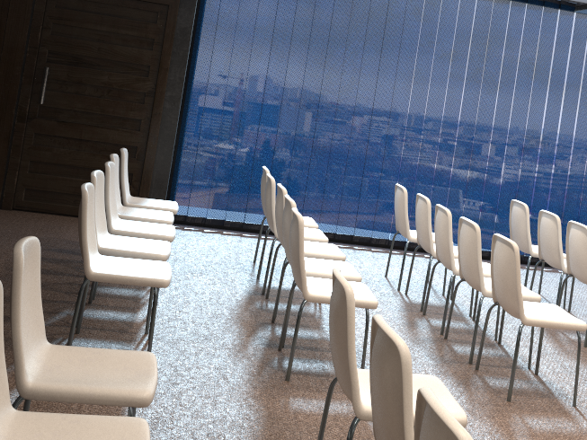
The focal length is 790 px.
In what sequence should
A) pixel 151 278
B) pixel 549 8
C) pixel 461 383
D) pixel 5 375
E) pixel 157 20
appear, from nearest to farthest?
pixel 5 375 < pixel 151 278 < pixel 461 383 < pixel 157 20 < pixel 549 8

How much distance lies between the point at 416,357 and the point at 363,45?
437 cm

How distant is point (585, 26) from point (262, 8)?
12.6 ft

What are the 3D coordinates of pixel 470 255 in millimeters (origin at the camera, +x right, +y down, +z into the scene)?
(1185, 236, 5322)

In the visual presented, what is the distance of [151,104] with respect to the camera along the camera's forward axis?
8222 mm

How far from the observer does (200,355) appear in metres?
4.78

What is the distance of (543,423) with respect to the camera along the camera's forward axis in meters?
4.42

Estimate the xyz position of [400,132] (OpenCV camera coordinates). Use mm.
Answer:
(1203, -977, 8810)

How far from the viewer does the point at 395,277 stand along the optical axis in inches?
299

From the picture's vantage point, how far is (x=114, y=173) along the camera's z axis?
5.85 m

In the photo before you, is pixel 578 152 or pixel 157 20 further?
pixel 578 152

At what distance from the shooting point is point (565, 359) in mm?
5671

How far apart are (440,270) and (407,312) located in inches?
78.1

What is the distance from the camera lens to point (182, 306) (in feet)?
18.7

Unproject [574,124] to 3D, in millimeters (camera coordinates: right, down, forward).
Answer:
(3323, -1105, 9066)

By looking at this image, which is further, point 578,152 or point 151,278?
point 578,152

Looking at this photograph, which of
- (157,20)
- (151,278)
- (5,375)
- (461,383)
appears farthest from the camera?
(157,20)

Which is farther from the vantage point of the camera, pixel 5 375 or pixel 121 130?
pixel 121 130

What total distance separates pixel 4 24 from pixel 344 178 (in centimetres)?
387

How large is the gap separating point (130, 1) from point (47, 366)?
5750 millimetres

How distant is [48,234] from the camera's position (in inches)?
290

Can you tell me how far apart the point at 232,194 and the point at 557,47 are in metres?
4.11

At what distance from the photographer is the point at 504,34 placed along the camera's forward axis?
8.78 meters
